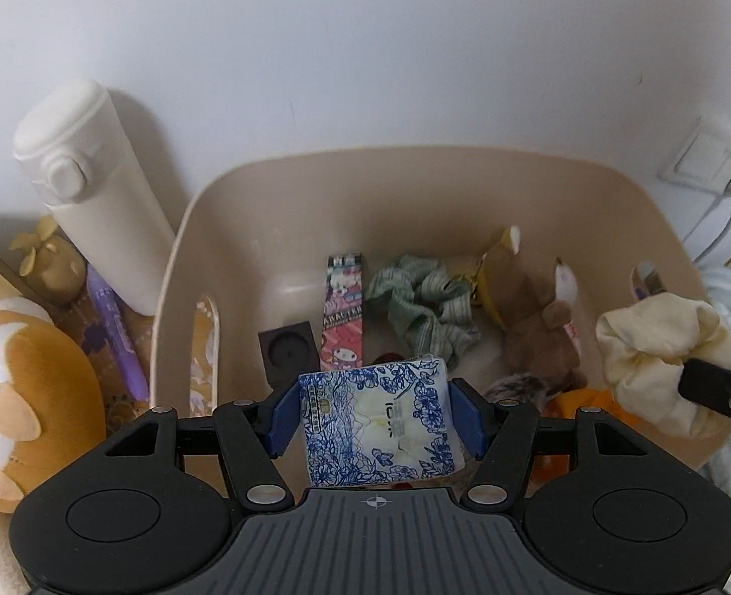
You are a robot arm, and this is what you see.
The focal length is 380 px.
Query: Is the point at (599, 442) out past 5 cm from the camera? (Y/N)
Result: Y.
Query: How far off is the point at (253, 530) from whoever took this picture? A rough figure will do.
Result: 5 cm.
Query: Give me the depth of the tissue pack at (378, 419). A rough figure will do.
Result: 12 cm.
Query: Please determine whether the point at (134, 514) is closer to the camera than the point at (127, 448). (Y/N)
Result: Y.
Query: Out of the point at (654, 555) and the point at (206, 495), which is closer in?
Result: The point at (654, 555).
Query: How far does the point at (253, 530) sit from the tissue pack at (378, 419)? A rough figure will do.
Result: 8 cm.
